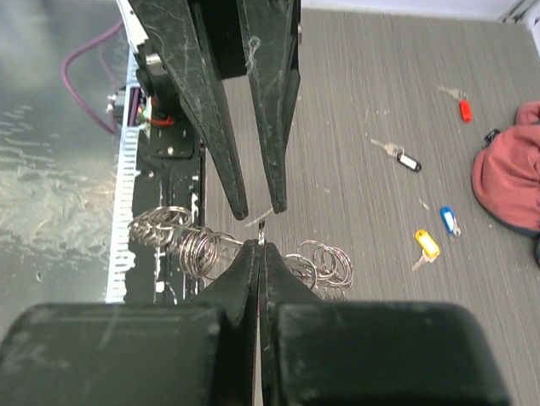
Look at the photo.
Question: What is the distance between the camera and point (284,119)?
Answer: Roughly 5.1 in.

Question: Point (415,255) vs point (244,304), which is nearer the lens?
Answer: Point (244,304) sits closer.

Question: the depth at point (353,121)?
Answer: The depth is 24.2 in.

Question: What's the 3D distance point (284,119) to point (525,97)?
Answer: It comes to 30.9 in.

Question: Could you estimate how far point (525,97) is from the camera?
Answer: That's 27.1 in.

